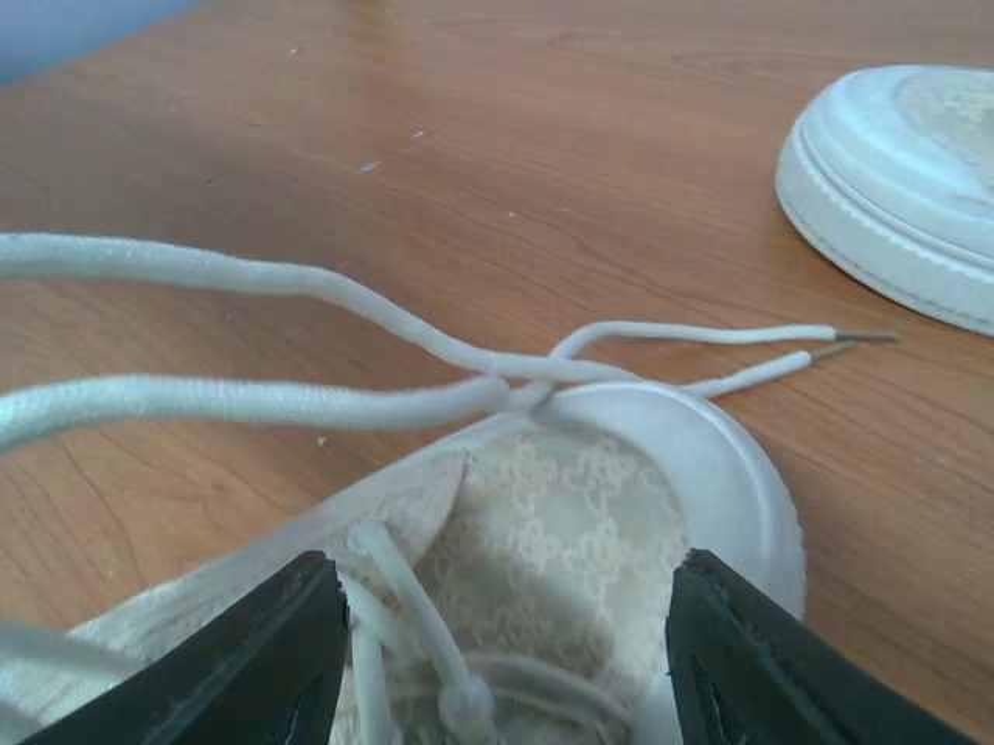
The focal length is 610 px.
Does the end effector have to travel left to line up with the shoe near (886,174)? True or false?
False
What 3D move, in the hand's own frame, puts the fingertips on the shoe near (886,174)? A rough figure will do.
Right: 5 in / up: 2 in / forward: 5 in
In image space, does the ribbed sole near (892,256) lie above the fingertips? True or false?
True
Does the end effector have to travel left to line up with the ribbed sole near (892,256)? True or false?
False
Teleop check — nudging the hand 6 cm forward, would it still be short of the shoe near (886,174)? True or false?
True
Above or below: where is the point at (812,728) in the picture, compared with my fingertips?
Below
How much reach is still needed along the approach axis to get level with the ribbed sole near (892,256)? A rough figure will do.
5 in
